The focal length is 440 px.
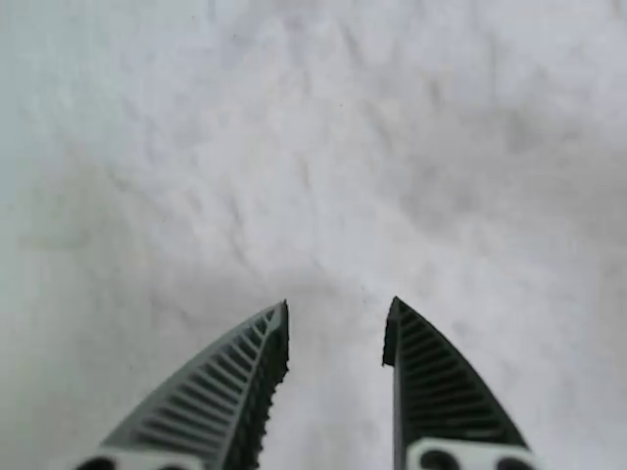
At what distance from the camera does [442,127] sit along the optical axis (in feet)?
0.52

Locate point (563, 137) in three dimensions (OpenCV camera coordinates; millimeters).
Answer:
(85, -34, 152)

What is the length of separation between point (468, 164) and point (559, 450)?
0.333 ft

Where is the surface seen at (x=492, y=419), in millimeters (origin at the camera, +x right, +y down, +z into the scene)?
(33, 34, 82)

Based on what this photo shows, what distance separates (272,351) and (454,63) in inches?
4.71

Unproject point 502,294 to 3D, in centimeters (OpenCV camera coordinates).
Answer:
(6.5, 2.0, 15.4)

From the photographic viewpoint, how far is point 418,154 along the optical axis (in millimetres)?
161

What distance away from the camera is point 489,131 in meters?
0.16

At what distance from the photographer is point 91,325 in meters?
0.18

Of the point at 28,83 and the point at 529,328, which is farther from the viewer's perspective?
the point at 28,83

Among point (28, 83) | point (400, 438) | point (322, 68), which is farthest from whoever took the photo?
point (28, 83)

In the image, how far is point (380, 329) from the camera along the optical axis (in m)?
0.16

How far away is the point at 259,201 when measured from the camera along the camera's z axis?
0.17 m

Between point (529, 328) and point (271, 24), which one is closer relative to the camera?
point (529, 328)

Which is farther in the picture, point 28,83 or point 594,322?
point 28,83

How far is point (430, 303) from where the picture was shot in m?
0.16

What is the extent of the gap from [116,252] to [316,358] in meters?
0.09

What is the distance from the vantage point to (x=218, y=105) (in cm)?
17.7

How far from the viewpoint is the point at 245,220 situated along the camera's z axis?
0.17 m

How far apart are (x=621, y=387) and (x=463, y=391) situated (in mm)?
93

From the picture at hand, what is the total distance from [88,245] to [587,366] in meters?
0.19

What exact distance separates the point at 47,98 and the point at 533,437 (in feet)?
0.76

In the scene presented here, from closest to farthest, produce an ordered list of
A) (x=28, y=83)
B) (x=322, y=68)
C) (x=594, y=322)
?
(x=594, y=322)
(x=322, y=68)
(x=28, y=83)
